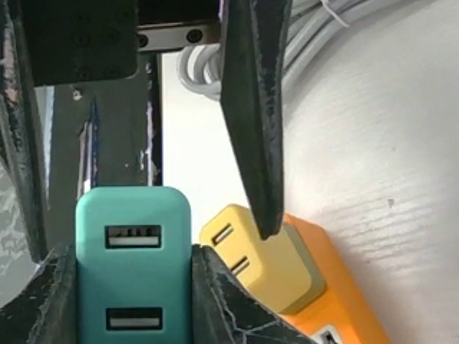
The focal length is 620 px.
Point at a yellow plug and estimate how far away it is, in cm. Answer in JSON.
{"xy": [270, 264], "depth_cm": 25.2}
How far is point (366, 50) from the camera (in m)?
0.33
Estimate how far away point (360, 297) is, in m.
0.29
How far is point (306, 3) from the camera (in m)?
0.33
